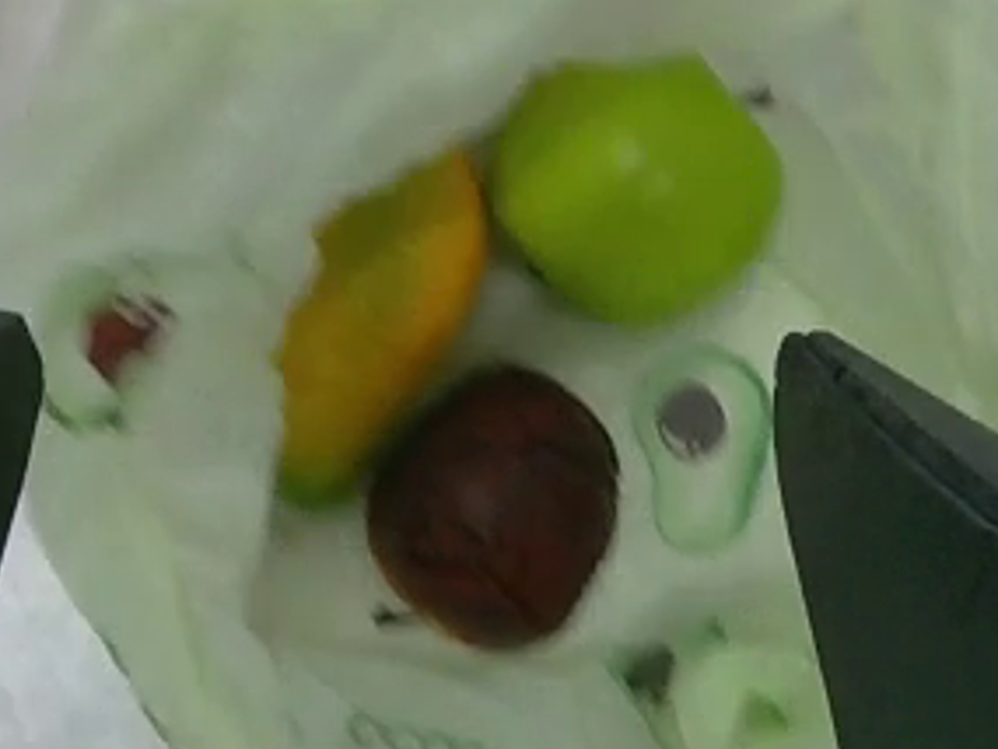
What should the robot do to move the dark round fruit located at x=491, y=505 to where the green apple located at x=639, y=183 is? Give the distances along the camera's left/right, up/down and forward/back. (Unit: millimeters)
right: 38 millimeters, up: 79 millimeters, forward: 12 millimeters
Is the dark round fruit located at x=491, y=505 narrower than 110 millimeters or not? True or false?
true
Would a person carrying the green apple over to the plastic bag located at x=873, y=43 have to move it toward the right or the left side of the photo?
right
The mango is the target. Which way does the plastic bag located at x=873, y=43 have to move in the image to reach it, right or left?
left
